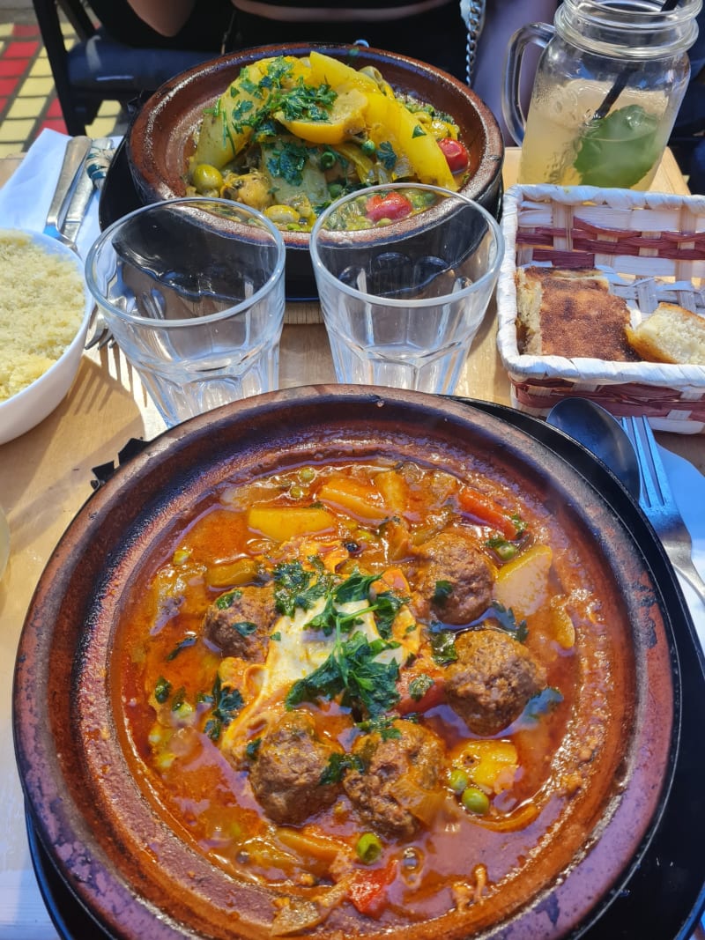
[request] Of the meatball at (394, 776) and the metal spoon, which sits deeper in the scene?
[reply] Comparing how far the meatball at (394, 776) and the metal spoon are from the camera, the farther is the metal spoon.
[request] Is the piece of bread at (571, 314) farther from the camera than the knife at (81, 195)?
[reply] No.
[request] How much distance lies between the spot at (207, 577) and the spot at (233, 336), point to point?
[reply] The distance separating the spot at (207, 577) and the spot at (233, 336) is roughly 12.0 centimetres.
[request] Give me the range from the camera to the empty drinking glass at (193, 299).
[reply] The range from the camera to the empty drinking glass at (193, 299) is 44.7 centimetres.
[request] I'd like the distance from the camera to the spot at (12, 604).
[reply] The spot at (12, 604) lies at roughly 38.2 centimetres from the camera.
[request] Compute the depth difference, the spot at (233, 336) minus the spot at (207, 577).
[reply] From the camera, the spot at (233, 336) is more distant than the spot at (207, 577) by 7.3 centimetres.
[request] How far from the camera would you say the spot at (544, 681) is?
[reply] The depth of the spot at (544, 681) is 30.8 centimetres.
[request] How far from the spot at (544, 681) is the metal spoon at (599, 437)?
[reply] The distance of the metal spoon at (599, 437) from the spot at (544, 681) is about 12.4 centimetres.
